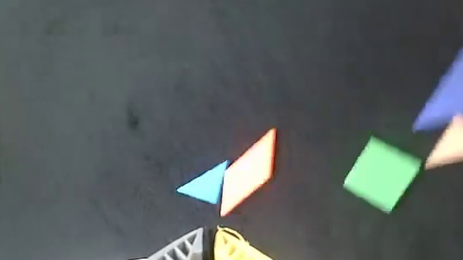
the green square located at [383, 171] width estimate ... 3.5 centimetres
